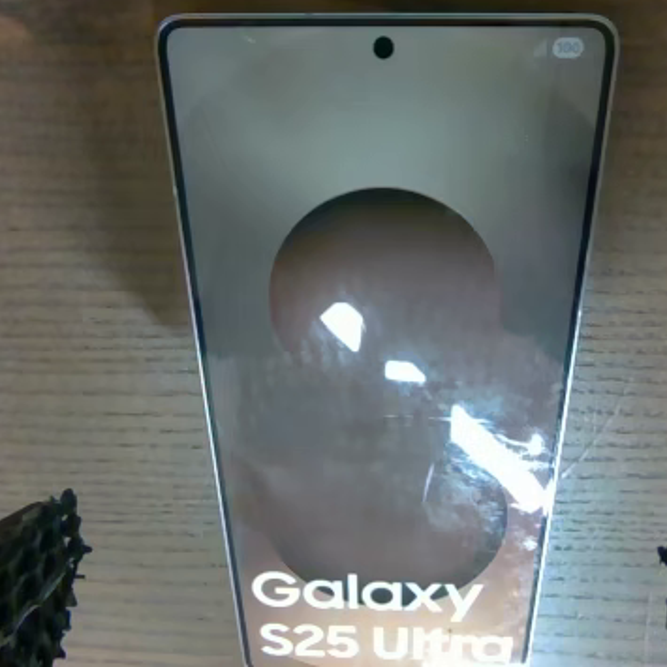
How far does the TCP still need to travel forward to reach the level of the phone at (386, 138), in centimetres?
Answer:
4.0
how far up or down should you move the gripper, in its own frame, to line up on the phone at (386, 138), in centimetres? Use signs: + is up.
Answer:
5.5
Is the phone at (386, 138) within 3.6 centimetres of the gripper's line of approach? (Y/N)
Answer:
N.
